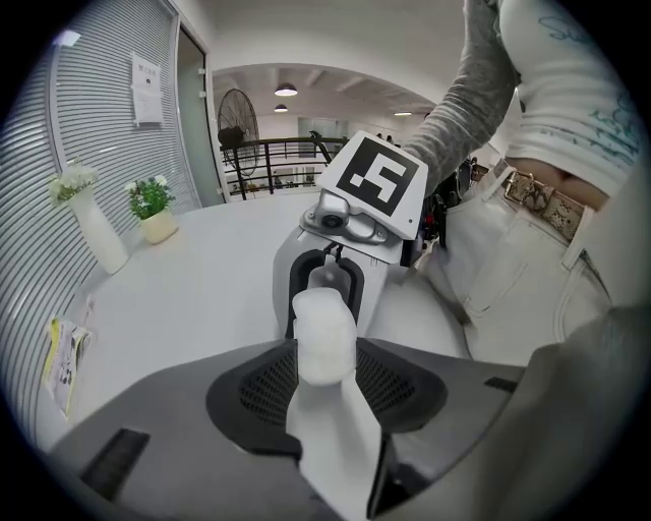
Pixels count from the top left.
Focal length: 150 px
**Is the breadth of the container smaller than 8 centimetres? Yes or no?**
yes

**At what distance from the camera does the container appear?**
I'd say 9.9 centimetres.

